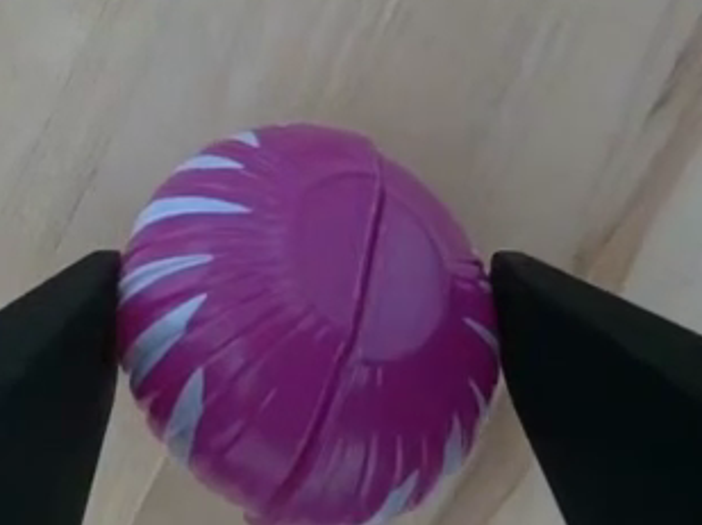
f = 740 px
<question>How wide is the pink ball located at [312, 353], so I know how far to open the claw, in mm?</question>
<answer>53 millimetres</answer>
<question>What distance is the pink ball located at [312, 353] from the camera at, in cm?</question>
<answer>8.8 centimetres</answer>
